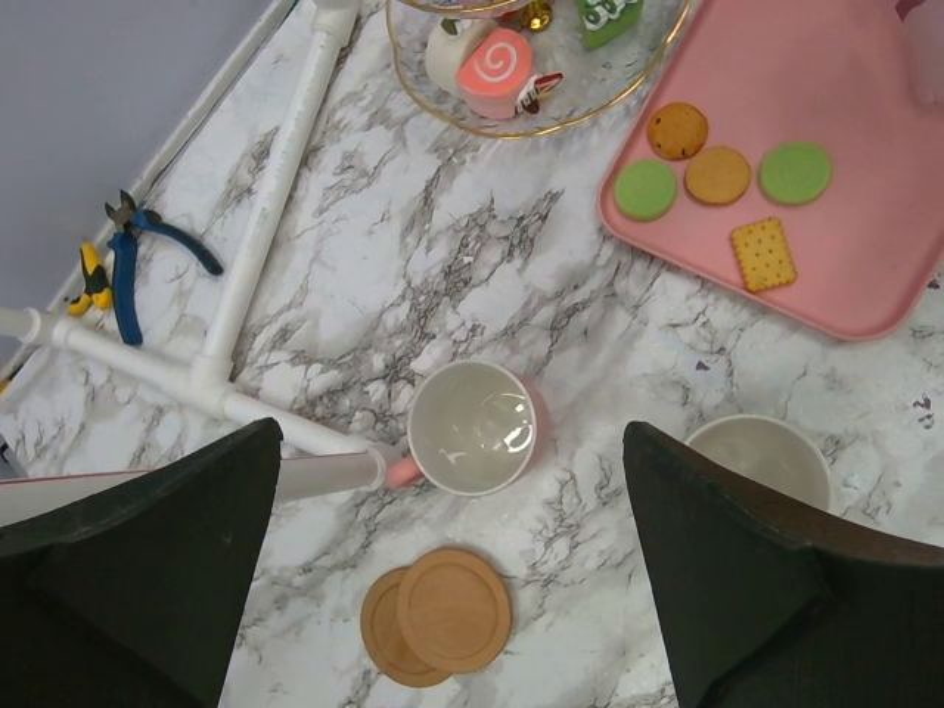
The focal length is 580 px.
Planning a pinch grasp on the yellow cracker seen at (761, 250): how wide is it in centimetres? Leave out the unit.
3.3

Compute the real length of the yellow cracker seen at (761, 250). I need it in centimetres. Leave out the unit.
4.7

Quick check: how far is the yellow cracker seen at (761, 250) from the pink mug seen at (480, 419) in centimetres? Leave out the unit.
23.3

